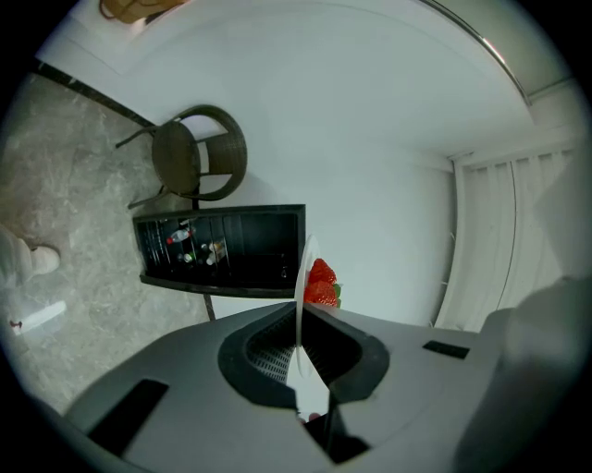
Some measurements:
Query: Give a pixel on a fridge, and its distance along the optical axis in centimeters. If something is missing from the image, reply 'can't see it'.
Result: (222, 244), 85.7 centimetres
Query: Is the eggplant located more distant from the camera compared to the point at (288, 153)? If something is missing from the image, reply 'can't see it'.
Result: can't see it
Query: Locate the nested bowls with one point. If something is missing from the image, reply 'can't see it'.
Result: can't see it
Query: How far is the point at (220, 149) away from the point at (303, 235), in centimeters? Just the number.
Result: 81.4
